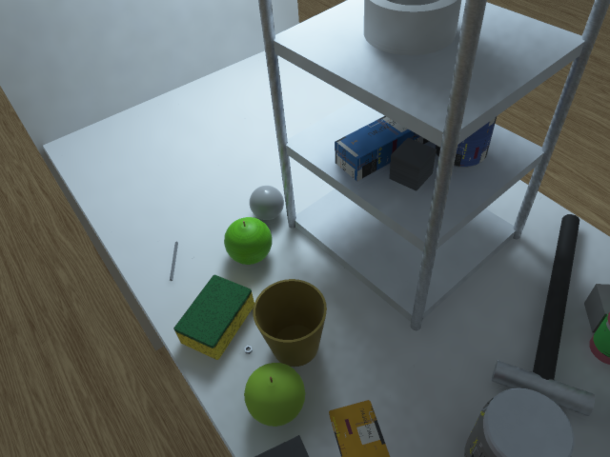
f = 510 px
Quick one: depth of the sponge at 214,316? 0.684 m.
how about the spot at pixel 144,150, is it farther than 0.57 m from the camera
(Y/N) Y.
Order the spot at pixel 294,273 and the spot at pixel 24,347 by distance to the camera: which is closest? The spot at pixel 294,273.
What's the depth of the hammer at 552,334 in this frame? 0.649 m.
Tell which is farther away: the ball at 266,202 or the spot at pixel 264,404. The ball at 266,202.
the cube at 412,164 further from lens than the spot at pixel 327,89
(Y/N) N.
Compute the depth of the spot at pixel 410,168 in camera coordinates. 0.611 m.
